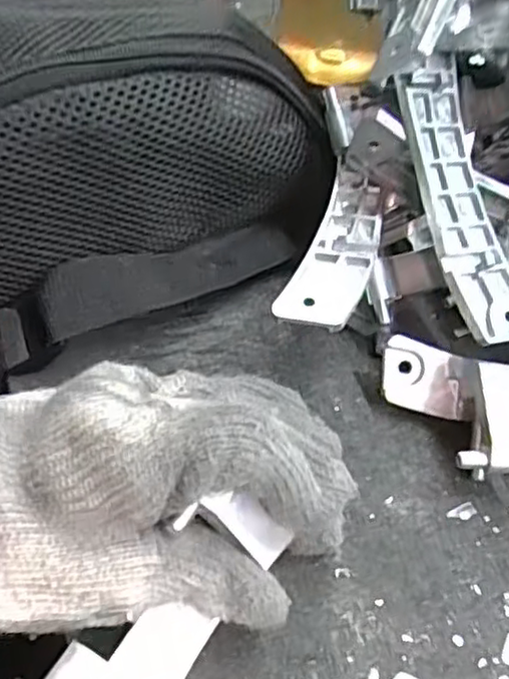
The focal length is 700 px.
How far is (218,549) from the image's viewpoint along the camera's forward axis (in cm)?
22.4

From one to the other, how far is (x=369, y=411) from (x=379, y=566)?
0.234 ft

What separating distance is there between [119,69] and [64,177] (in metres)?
0.047

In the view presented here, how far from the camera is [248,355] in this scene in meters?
0.323

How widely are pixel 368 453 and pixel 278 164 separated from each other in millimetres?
143

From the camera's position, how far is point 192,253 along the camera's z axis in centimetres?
34.9

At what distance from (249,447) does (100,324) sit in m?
0.123

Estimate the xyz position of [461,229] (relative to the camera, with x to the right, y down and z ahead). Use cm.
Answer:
(8.4, -4.4, 28.9)

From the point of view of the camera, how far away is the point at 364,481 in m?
0.286

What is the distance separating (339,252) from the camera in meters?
0.301

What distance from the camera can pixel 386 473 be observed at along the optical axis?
28.9 centimetres

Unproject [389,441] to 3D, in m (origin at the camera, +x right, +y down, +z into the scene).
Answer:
(0.058, 0.044, 0.299)

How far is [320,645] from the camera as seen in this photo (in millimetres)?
245

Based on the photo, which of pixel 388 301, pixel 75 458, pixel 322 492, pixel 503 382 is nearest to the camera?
pixel 75 458

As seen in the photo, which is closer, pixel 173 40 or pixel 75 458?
pixel 75 458

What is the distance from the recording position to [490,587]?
0.858 ft

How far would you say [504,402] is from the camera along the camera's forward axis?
274 mm

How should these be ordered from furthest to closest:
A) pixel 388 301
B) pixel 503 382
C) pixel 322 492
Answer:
pixel 388 301, pixel 503 382, pixel 322 492

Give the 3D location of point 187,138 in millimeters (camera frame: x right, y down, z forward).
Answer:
(-28, -85, 311)

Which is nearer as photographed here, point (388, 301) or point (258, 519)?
point (258, 519)

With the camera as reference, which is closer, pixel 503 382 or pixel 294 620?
pixel 294 620

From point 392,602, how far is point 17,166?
22.1 centimetres

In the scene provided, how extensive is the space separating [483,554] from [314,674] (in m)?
0.083
